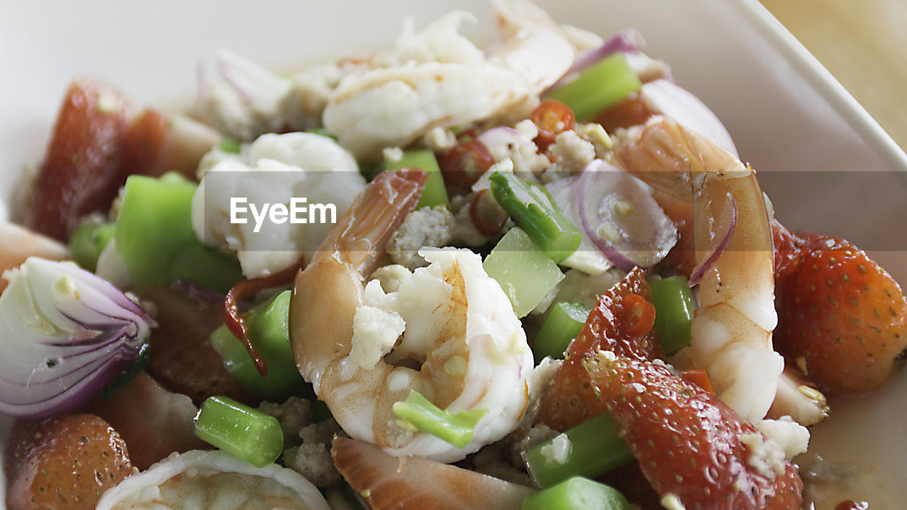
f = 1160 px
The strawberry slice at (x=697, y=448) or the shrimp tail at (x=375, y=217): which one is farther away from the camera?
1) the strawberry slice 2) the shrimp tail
2
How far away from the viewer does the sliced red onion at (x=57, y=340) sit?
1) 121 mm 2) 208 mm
2
